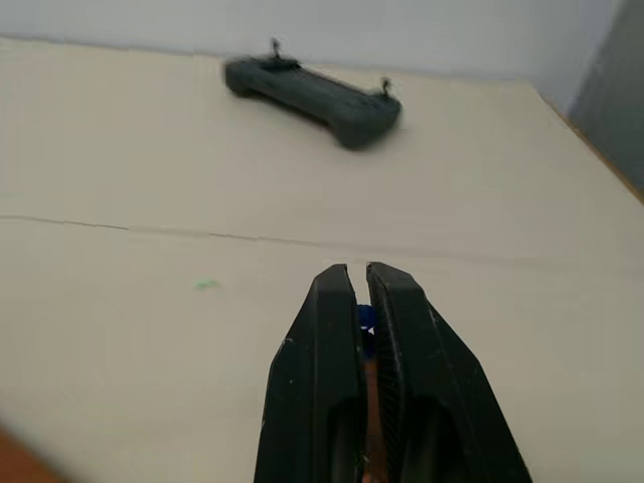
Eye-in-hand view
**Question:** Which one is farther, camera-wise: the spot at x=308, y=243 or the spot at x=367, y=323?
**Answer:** the spot at x=308, y=243

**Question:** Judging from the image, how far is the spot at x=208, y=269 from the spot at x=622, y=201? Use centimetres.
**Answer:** 37.4 centimetres

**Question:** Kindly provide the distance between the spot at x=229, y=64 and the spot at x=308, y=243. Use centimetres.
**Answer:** 26.3 centimetres

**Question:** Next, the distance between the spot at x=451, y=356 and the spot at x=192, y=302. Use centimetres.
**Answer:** 19.8 centimetres

